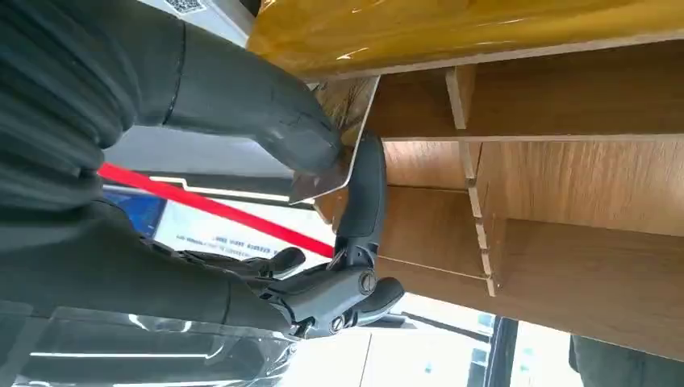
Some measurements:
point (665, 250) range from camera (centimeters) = 18.4
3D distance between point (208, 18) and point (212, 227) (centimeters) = 443.8
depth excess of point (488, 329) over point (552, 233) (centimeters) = 281.5
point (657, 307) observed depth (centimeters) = 17.6
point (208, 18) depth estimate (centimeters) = 18.1
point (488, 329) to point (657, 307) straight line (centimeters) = 325.8
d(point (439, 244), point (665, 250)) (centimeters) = 11.8
